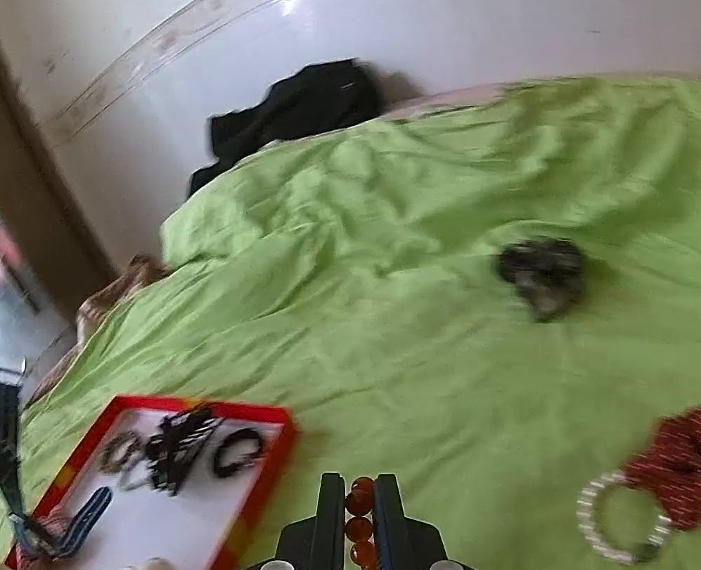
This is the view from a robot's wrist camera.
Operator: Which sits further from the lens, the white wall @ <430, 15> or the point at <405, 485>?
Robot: the white wall @ <430, 15>
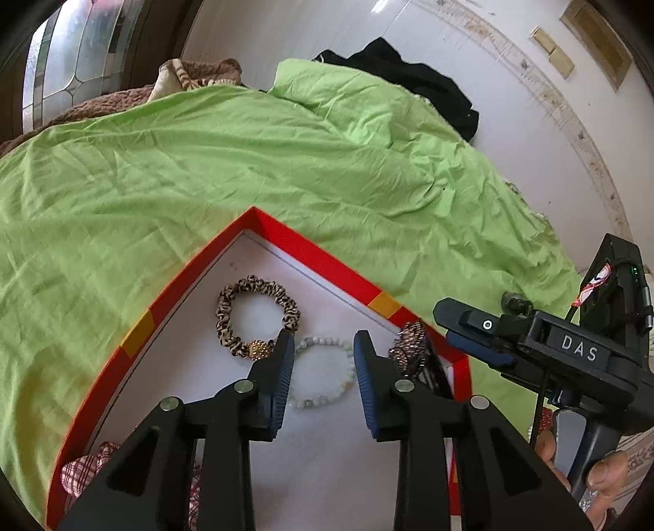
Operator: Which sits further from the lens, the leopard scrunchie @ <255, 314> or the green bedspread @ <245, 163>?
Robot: the green bedspread
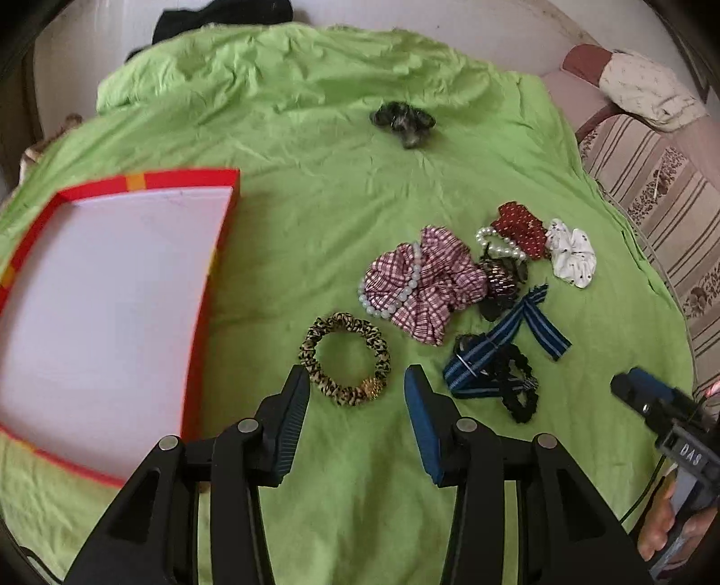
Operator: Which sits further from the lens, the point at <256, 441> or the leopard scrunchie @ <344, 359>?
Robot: the leopard scrunchie @ <344, 359>
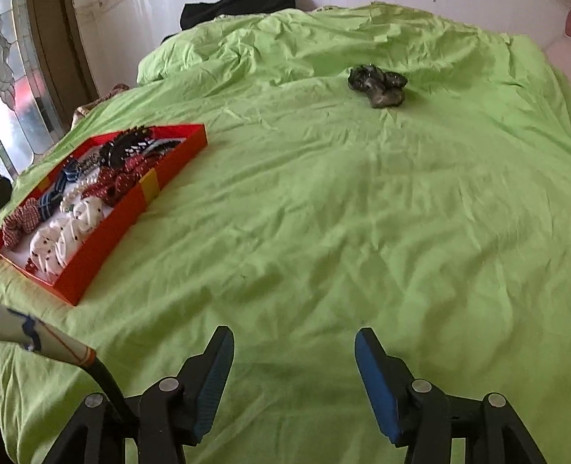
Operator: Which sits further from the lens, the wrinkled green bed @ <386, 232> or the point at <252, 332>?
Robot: the wrinkled green bed @ <386, 232>
